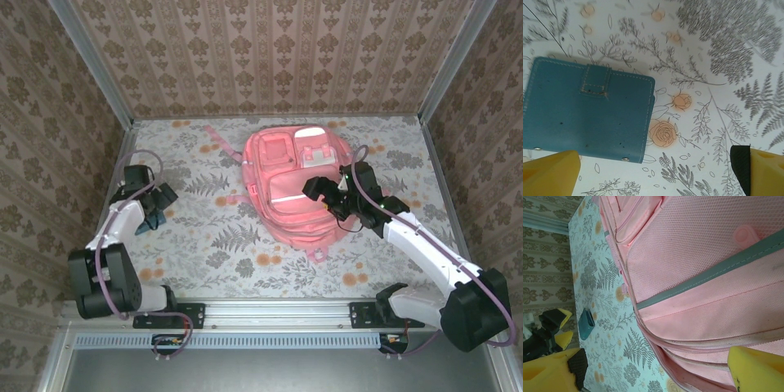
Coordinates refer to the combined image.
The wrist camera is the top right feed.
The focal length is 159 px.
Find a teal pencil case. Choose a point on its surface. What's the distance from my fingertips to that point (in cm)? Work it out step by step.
Where the fingertips would meet: pixel (657, 156), depth ≈ 9.4 cm
Teal pencil case: pixel (588, 115), depth ≈ 13.4 cm
Forward = object depth - fingertip depth = 13.4 - 9.4 = 4.0 cm
Right of the fingertips ≈ -5.8 cm
Down from the fingertips ≈ -2.0 cm
Total distance = √(forward² + right² + down²) = √(4.0² + (-5.8)² + (-2.0)²) = 7.3 cm
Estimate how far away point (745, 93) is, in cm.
18.3
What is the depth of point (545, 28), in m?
0.15
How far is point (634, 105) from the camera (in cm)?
14.2
